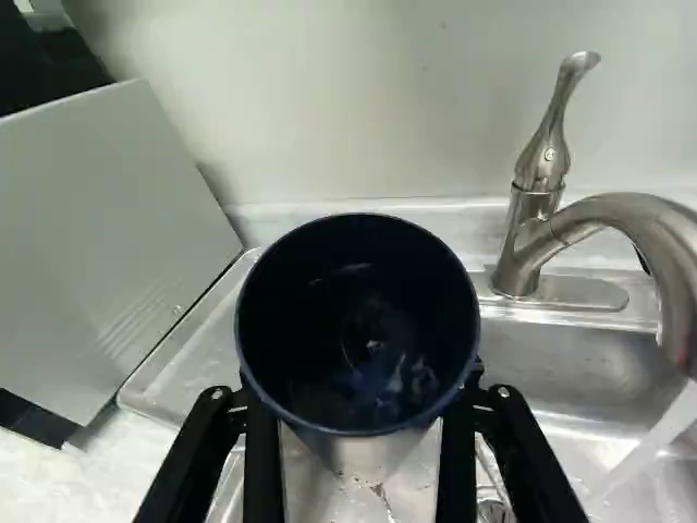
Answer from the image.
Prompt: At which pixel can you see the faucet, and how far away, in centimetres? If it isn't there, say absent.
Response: column 534, row 241, 26.2 centimeters

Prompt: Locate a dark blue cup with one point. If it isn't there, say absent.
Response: column 358, row 316

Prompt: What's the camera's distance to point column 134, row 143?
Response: Point column 134, row 143 is at a depth of 33.3 centimeters.

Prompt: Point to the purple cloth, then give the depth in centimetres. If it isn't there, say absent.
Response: absent

